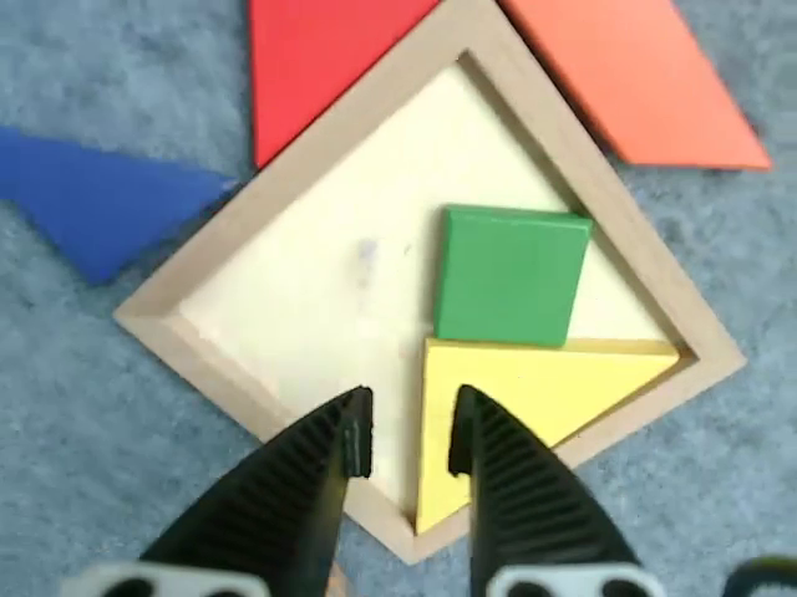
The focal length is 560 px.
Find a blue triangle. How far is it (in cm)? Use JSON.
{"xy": [101, 200], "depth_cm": 13.5}
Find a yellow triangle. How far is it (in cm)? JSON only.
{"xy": [523, 398], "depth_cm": 15.7}
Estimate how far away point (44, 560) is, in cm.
19.6
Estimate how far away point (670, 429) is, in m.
0.17
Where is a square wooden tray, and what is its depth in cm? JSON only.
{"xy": [226, 361], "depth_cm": 15.8}
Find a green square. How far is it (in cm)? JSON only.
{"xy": [511, 275], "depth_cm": 14.1}
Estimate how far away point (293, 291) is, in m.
0.15
